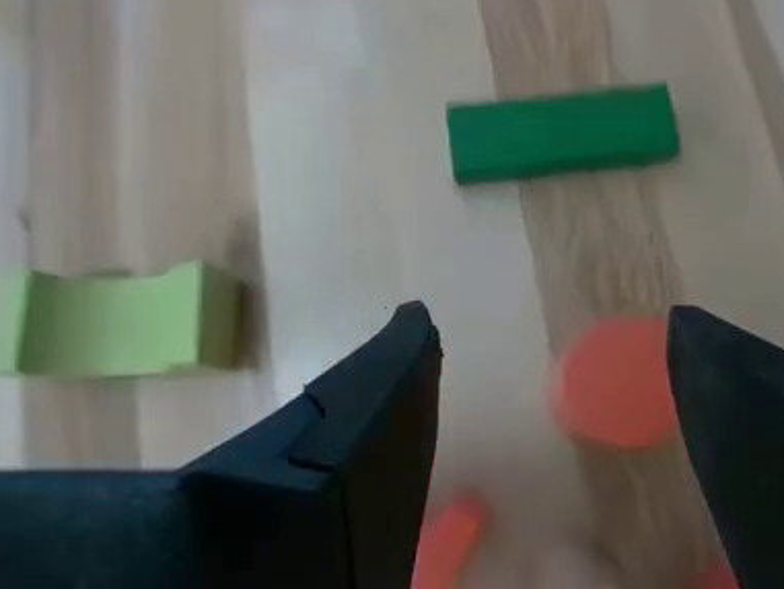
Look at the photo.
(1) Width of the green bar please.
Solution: 0.027 m
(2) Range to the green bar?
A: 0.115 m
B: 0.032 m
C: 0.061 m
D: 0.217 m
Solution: D
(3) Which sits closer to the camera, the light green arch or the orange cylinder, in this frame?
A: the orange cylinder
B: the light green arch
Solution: A
